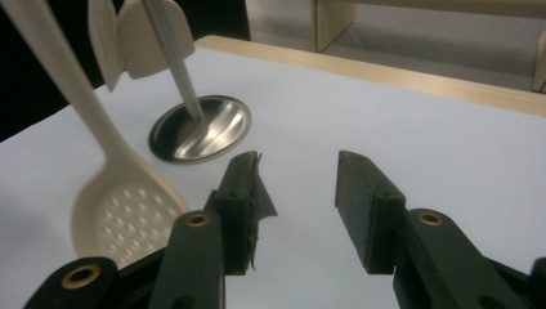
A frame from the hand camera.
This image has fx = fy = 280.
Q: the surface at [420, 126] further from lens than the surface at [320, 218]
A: yes
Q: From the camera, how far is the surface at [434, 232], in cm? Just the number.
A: 6.3
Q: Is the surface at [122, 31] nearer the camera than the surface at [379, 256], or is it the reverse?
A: surface at [379, 256]
